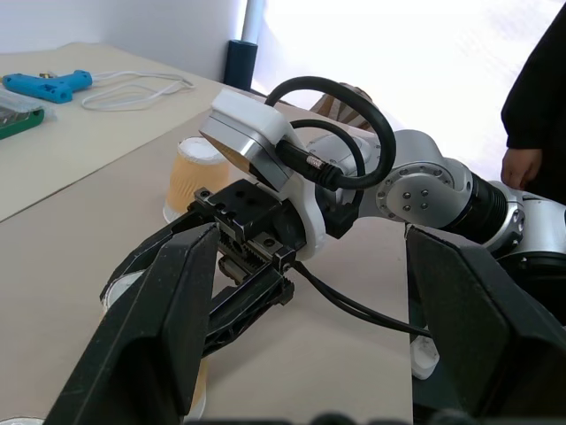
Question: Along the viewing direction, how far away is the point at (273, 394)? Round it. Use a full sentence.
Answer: From the lens, the point at (273, 394) is about 25 cm away.

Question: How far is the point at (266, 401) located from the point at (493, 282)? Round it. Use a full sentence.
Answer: A straight line from the point at (266, 401) to the point at (493, 282) would be 22 cm long.

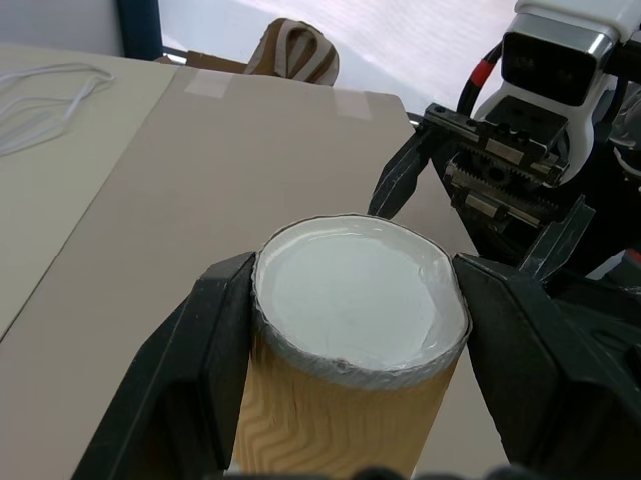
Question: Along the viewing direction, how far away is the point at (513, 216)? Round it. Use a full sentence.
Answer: From the lens, the point at (513, 216) is about 22 cm away.

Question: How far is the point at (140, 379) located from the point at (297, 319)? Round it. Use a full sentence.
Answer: A straight line from the point at (140, 379) to the point at (297, 319) would be 3 cm long.

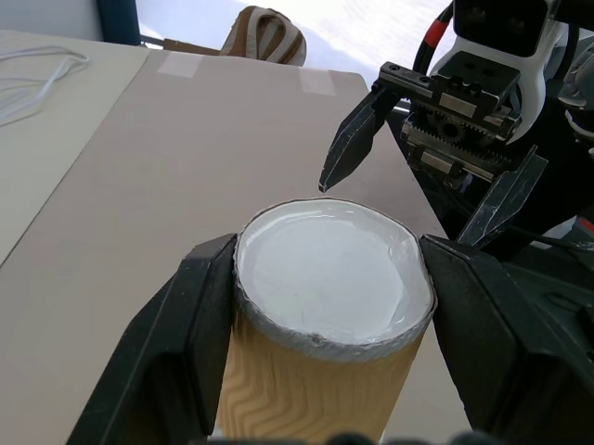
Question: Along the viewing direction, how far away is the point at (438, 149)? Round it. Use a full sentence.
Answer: From the lens, the point at (438, 149) is about 21 cm away.

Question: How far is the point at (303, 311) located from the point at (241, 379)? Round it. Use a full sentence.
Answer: A straight line from the point at (303, 311) to the point at (241, 379) would be 3 cm long.

